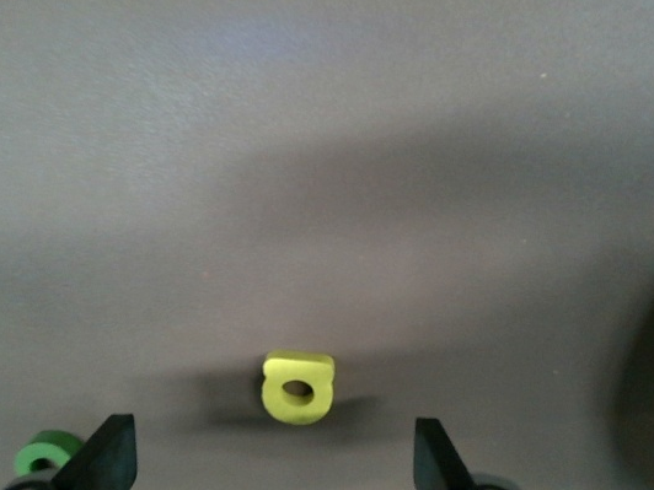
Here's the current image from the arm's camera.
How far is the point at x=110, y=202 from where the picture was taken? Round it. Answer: 16 cm.
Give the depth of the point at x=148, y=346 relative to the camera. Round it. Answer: 17 cm.
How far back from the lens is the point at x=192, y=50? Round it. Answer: 15 cm.
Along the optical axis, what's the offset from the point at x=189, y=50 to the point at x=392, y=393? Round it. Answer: 2 cm.
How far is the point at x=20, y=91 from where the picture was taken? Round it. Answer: 15 cm.
